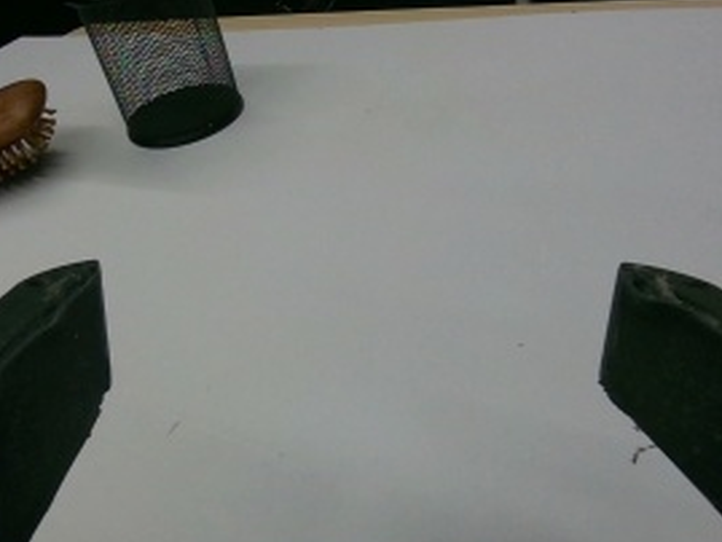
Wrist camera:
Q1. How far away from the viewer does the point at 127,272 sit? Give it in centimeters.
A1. Looks like 27.2 cm.

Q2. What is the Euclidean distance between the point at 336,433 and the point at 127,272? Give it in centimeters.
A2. About 14.1 cm apart.

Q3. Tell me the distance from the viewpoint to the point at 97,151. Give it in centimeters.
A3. The point at 97,151 sits about 37.7 cm away.

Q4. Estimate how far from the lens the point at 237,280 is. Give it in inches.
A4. It's 10.1 in away.

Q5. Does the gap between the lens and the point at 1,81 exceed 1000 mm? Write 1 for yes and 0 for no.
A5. 0

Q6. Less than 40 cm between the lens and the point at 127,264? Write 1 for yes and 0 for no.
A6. 1

